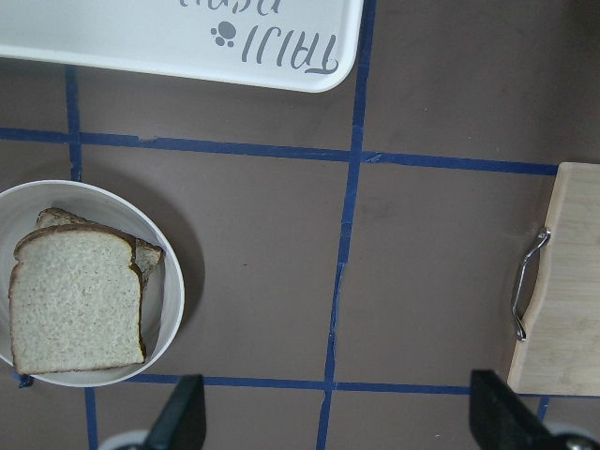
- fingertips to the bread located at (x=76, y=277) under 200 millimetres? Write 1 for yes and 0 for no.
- 0
